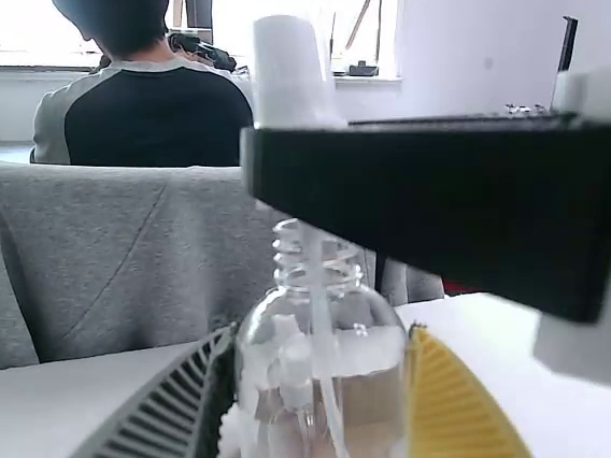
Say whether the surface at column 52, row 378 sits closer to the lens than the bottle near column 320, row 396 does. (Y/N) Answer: N
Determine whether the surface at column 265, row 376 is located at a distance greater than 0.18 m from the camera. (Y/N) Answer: N
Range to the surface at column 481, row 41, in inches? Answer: 92.7 in or so.
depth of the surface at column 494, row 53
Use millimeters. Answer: The depth is 2375 mm.
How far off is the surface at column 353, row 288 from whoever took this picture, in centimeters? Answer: Approximately 11.6 cm.
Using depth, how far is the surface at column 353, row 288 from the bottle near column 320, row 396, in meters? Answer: 0.026 m
